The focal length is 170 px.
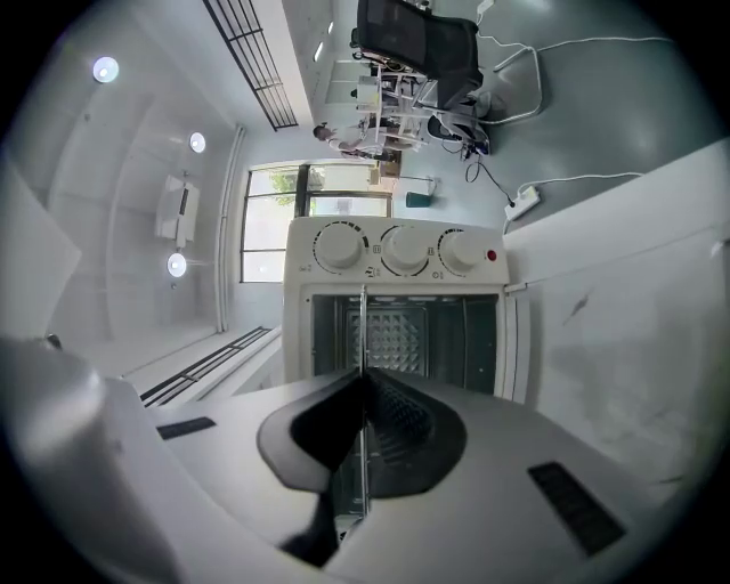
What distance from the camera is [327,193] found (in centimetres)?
429.5

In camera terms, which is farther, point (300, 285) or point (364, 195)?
point (364, 195)

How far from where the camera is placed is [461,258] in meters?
0.158

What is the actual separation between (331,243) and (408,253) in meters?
0.072

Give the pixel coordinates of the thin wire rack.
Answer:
(363, 326)

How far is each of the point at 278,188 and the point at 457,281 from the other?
218.53 inches

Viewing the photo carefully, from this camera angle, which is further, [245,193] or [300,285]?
[245,193]

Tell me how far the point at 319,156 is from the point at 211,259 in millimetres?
4011

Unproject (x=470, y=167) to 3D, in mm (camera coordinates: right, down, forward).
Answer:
(901, -1056, 1211)

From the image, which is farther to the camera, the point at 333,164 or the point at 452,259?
the point at 333,164

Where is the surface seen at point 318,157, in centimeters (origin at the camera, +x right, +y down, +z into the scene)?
(-131.6, -342.8, 387.8)

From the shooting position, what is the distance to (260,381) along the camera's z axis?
7.047 feet

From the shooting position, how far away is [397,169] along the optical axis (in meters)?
3.544

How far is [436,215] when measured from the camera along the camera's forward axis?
1977mm

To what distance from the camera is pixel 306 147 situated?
3816 millimetres

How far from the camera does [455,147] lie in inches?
53.30

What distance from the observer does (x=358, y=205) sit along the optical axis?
440.9 centimetres

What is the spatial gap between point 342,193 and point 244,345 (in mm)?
4449
